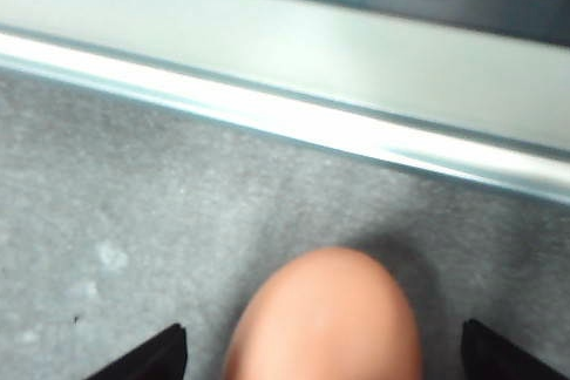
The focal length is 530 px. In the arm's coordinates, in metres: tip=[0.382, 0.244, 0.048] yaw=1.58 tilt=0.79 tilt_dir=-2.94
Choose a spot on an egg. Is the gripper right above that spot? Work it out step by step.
Egg: at (321, 372)
Going straight down, the gripper lands at: (327, 338)
Offset right in the image ≈ 0.002 m
Offset up in the image ≈ -0.009 m
Image right, in the arm's axes = (cos(yaw), sin(yaw)) = (cos(1.58), sin(1.58)) = (-0.009, 1.000)
Image up, in the arm's axes = (-sin(yaw), cos(yaw)) = (-1.000, -0.009)
Move = offset right × image right + offset up × image up = 0.002 × (-0.009, 1.000) + (-0.009) × (-1.000, -0.009) = (0.009, 0.002) m
Target = tip + move = (0.382, 0.244) + (0.009, 0.002) = (0.391, 0.246) m
Length of the move = √(0.009² + 0.002²) = 0.009 m
Lined up (within 0.02 m)? 0.009 < 0.02, so yes
